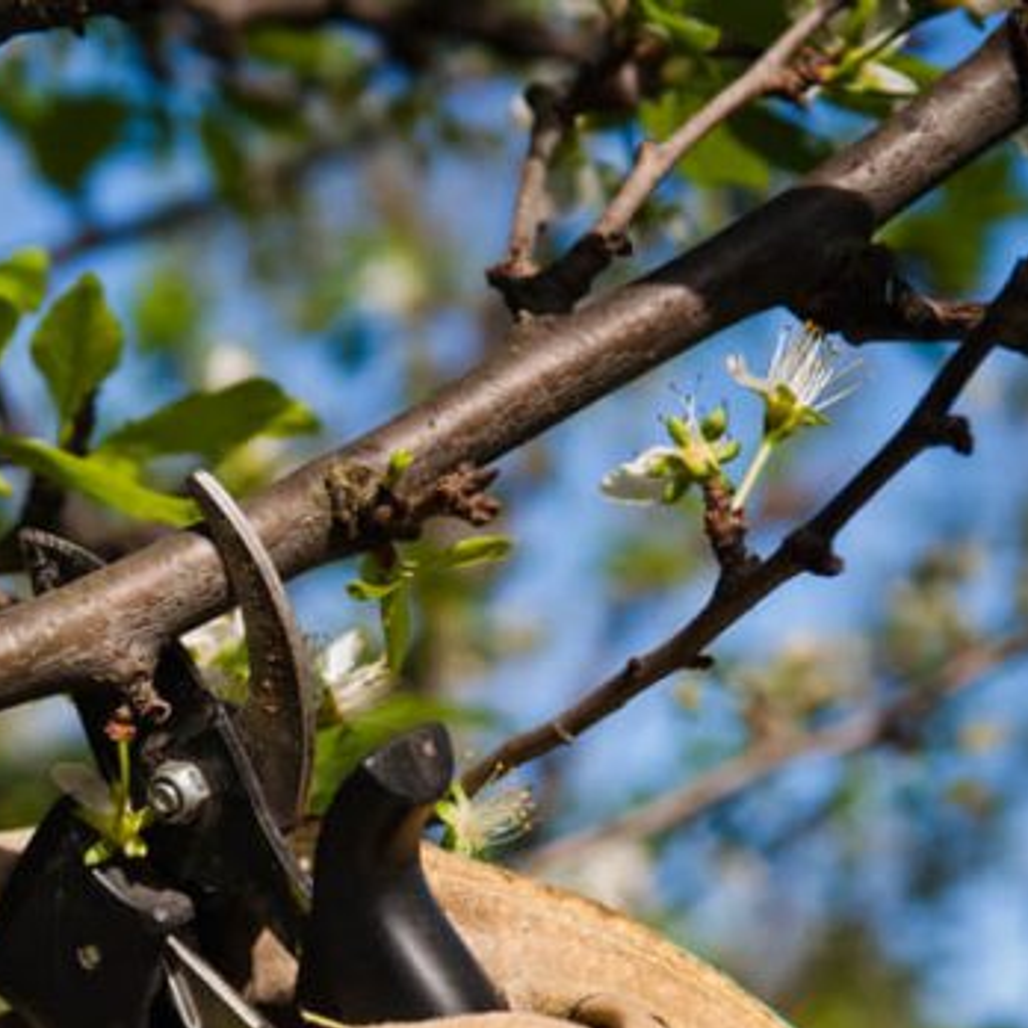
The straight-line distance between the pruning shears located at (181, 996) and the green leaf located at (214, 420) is 12 cm.
